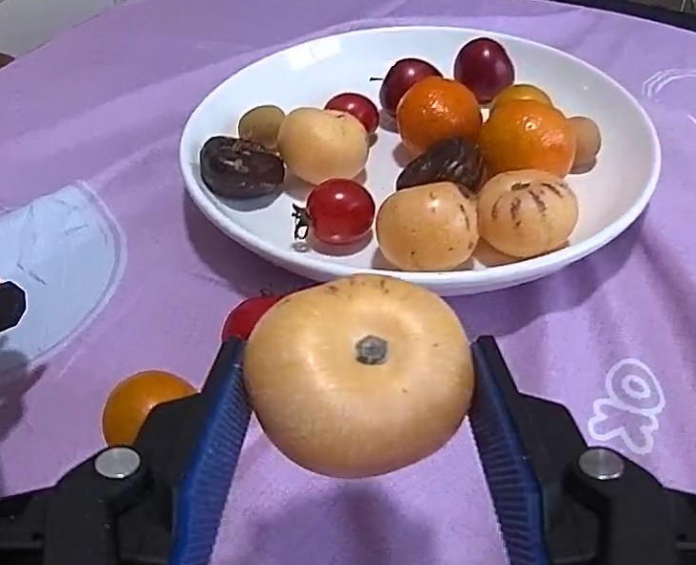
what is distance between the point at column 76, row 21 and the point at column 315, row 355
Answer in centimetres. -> 157.2cm
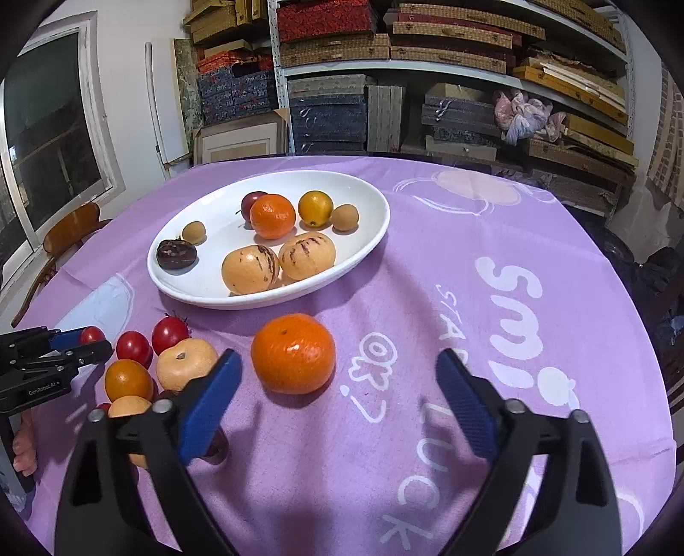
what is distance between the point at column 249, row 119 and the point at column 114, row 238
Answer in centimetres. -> 110.3cm
